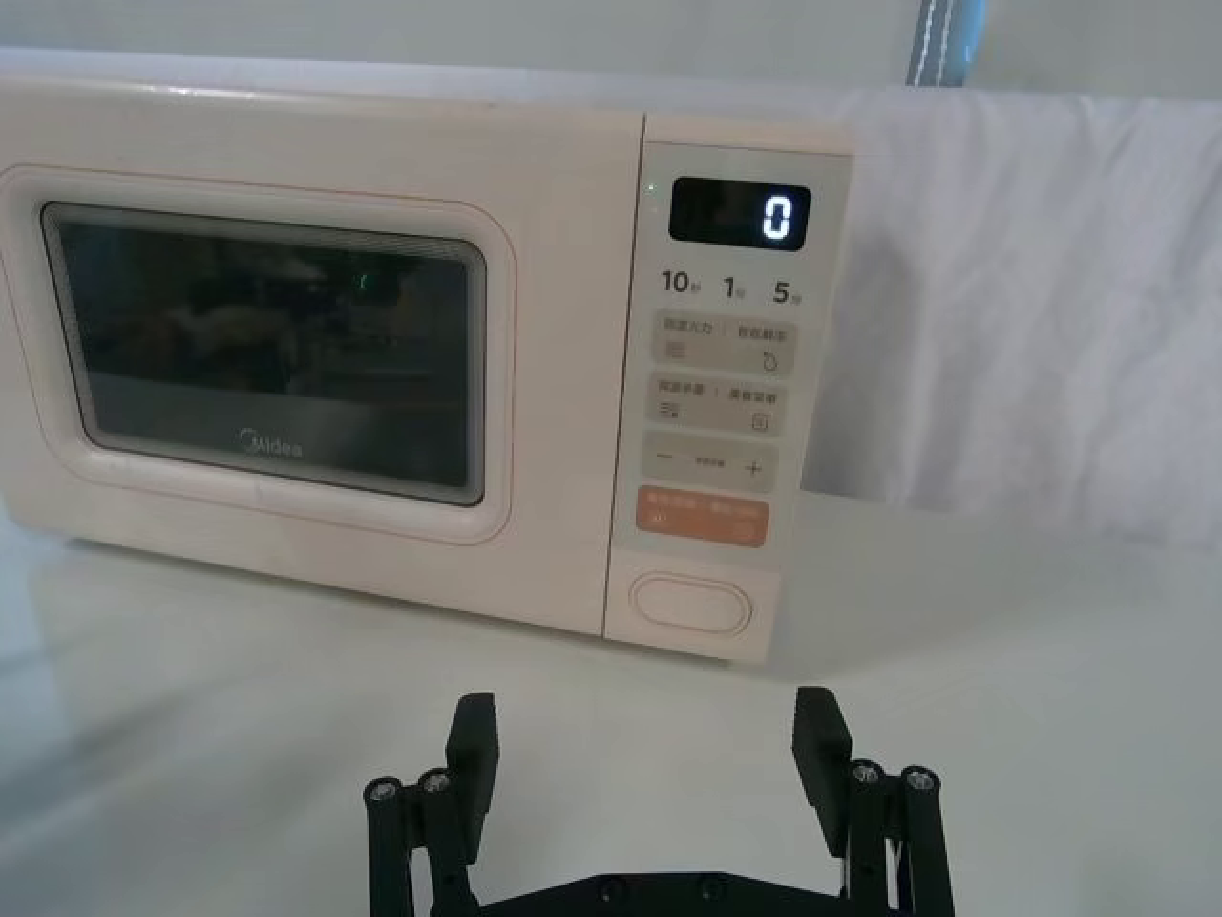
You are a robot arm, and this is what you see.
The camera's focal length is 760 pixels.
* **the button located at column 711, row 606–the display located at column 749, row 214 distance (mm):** 177
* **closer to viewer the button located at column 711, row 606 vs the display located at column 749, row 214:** display
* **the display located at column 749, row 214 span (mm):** 51
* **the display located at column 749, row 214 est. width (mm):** 23
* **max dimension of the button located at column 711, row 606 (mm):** 57
